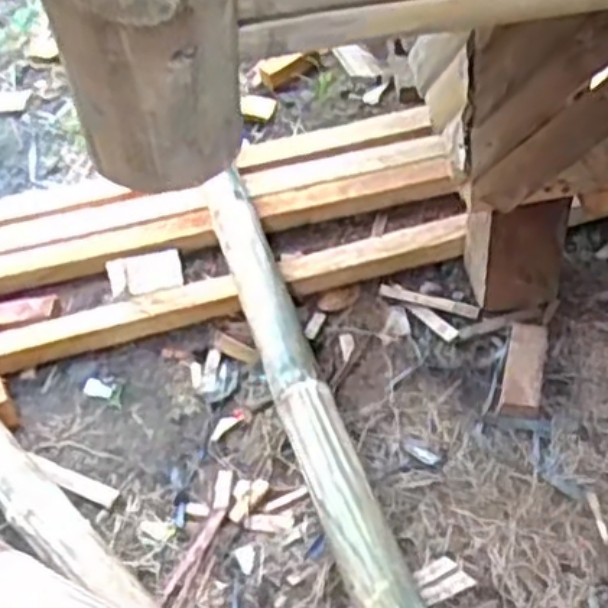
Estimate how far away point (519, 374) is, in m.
1.18
